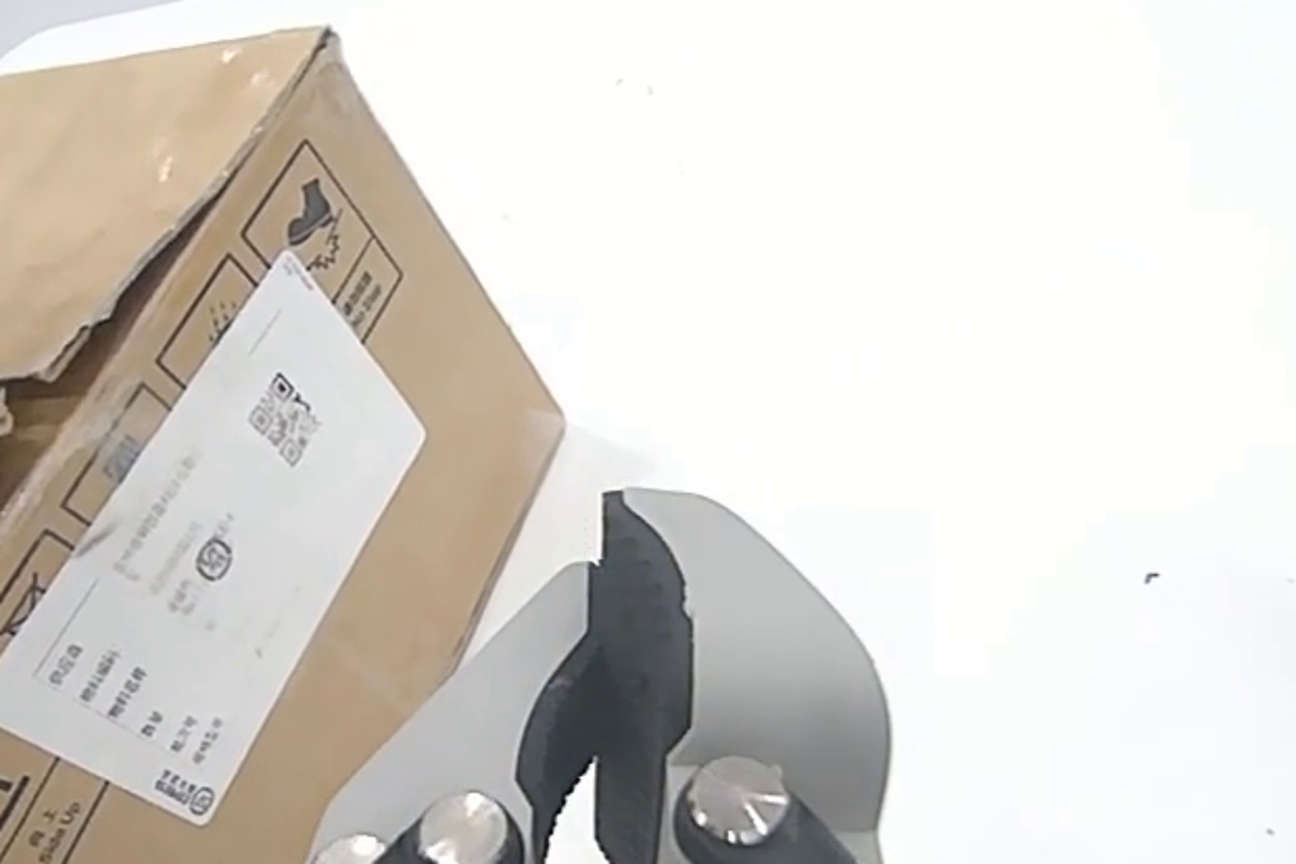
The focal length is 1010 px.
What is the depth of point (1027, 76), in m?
0.38
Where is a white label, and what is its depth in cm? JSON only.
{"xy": [155, 658], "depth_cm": 22.8}
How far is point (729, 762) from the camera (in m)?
0.09
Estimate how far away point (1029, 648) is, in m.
0.28
